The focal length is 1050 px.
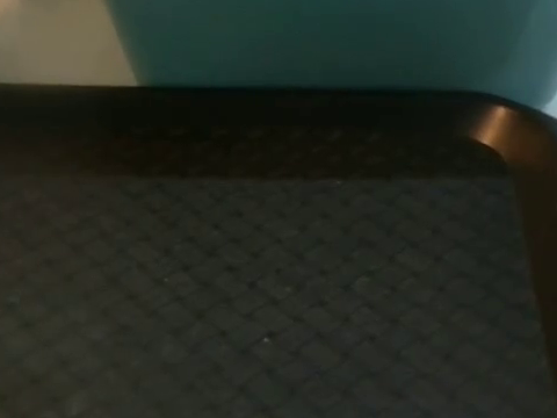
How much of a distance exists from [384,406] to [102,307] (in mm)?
96

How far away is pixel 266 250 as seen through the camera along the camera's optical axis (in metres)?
0.346

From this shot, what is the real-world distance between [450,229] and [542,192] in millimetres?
34

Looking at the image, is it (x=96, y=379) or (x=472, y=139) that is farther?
(x=472, y=139)

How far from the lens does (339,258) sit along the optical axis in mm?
341

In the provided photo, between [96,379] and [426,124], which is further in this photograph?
[426,124]

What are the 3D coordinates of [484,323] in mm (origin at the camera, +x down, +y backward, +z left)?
(35, -315, -62)

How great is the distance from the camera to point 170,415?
29.3cm

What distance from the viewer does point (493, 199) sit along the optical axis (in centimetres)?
36.2

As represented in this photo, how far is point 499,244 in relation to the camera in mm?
344

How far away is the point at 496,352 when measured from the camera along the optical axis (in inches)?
12.01

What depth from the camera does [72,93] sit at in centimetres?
41.3

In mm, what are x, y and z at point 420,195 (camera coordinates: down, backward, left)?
(-5, -365, -50)

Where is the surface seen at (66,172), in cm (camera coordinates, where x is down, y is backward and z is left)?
(-1.3, -38.7, 7.7)

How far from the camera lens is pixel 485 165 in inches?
14.91

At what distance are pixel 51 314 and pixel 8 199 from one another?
6.5 centimetres

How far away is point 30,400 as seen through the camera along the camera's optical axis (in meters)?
0.301

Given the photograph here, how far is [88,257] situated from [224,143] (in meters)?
0.075

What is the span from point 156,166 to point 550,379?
0.165 meters

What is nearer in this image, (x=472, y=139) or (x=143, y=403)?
(x=143, y=403)

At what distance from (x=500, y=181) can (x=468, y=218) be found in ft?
0.083
